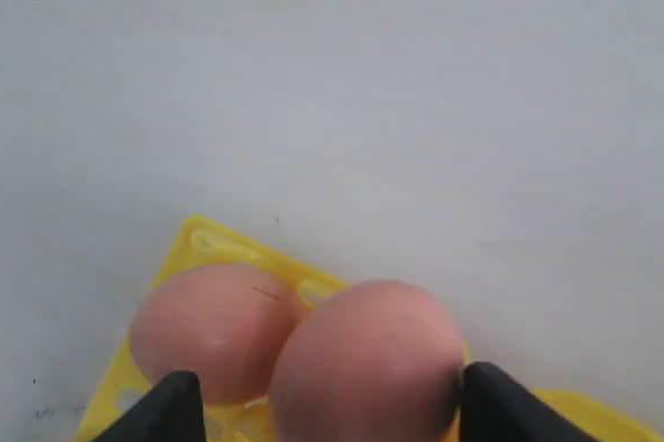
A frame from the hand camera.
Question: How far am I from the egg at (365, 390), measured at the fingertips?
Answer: About 0.010 m

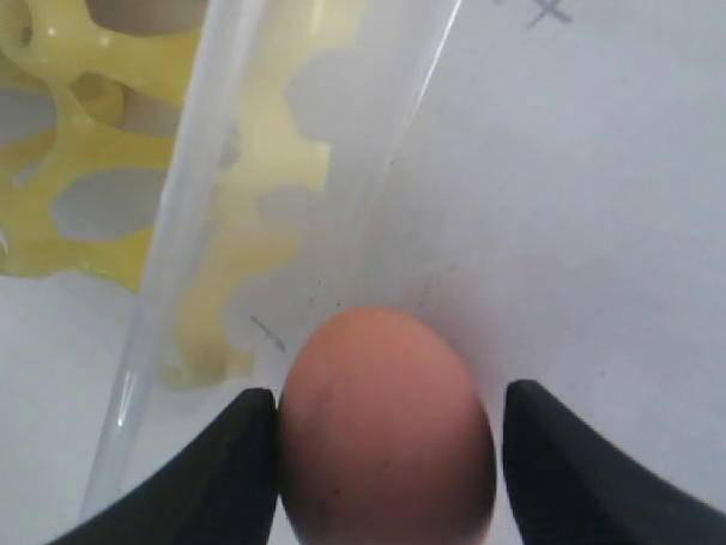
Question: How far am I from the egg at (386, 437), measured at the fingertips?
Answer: About 0.021 m

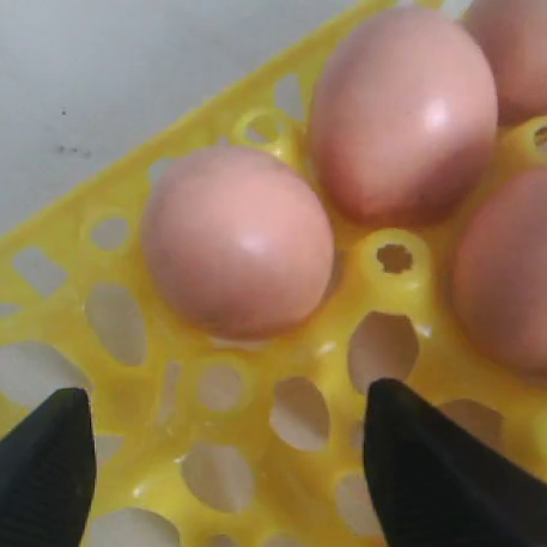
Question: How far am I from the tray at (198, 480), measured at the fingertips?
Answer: About 0.046 m

